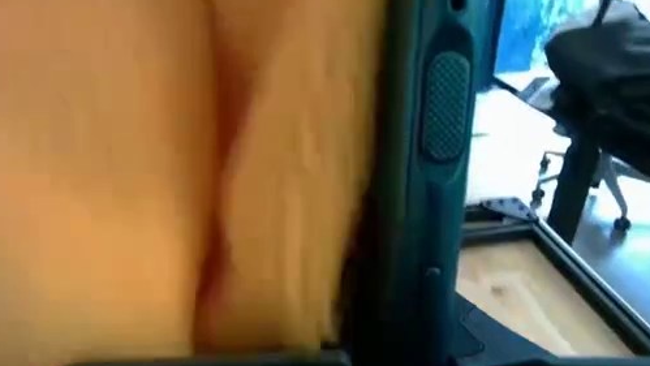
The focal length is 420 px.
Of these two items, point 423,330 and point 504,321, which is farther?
point 504,321

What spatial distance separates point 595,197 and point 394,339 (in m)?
2.540

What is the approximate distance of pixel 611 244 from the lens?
1826 millimetres

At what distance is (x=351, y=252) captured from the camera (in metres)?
0.063

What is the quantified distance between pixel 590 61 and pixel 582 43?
0.124m

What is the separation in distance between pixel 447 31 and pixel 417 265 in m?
0.032

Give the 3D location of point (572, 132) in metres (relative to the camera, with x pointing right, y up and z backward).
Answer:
(0.608, 0.125, -1.014)

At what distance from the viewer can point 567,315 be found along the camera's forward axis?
43.8cm

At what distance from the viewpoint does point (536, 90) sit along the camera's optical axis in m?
1.193

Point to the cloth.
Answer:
(120, 162)

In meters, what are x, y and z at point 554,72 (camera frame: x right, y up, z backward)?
(0.637, 0.307, -1.154)

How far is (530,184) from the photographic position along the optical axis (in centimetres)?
220.2

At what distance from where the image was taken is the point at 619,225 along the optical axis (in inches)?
76.22

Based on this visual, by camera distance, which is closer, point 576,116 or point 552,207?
point 576,116

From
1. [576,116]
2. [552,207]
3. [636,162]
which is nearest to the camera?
[636,162]

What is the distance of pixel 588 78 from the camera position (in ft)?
3.187

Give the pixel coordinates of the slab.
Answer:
[94, 175]

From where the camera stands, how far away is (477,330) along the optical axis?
6.5 cm
